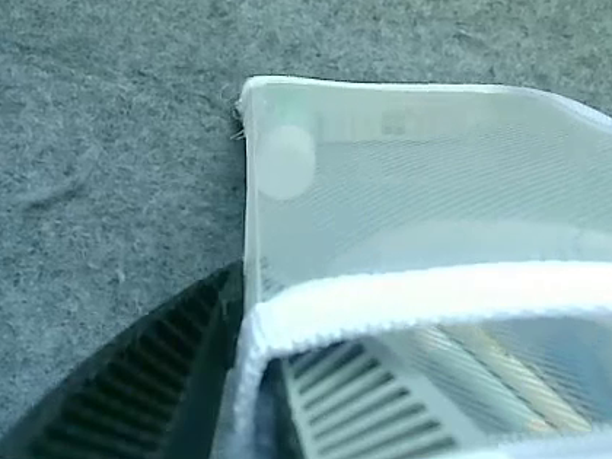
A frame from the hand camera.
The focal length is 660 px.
Q1. Checking: how far is the pouch @ x=455, y=200 from the point at x=455, y=152?
A1. 2.5 centimeters.

Q2. is the point at x=455, y=152 further away than 13 centimeters from cam
Reply YES or NO.
A2. YES.

Q3. In the actual world, the point at x=40, y=149 is how far from the point at x=493, y=214?
A3. 19.5 centimeters.

